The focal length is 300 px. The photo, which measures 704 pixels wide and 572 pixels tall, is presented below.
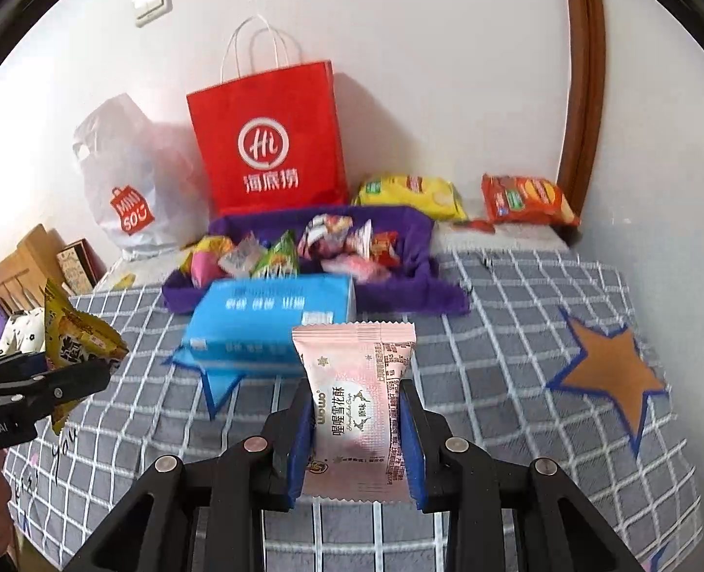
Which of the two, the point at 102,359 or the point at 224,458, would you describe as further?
the point at 102,359

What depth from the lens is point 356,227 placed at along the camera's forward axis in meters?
0.467

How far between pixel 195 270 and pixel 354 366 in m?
0.295

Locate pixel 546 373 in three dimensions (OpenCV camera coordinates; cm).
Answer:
(18.7, 8.0, 23.7)

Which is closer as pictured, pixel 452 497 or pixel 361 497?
pixel 452 497

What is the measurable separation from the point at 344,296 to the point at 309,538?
20.0 cm

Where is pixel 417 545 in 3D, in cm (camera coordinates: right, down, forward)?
(4.5, 17.5, 14.5)

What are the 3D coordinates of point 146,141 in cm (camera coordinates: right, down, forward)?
(-34.4, -25.1, 37.6)

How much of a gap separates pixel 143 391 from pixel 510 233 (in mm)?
568

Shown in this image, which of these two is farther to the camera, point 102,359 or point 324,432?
point 102,359

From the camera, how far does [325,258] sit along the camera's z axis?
1.243 ft

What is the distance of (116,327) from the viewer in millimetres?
341

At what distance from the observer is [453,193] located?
1.643ft

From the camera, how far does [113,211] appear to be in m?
0.430

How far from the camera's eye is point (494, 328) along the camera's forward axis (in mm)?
290

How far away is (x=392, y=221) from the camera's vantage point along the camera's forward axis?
45.8 centimetres

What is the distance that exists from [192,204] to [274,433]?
0.515 m

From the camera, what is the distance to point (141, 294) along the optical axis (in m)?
0.386

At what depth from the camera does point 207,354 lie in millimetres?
251

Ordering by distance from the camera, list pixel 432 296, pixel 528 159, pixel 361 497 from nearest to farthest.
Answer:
1. pixel 361 497
2. pixel 432 296
3. pixel 528 159

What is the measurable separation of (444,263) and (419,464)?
13.26 inches

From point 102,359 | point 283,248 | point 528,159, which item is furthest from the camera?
point 528,159

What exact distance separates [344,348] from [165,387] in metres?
0.256
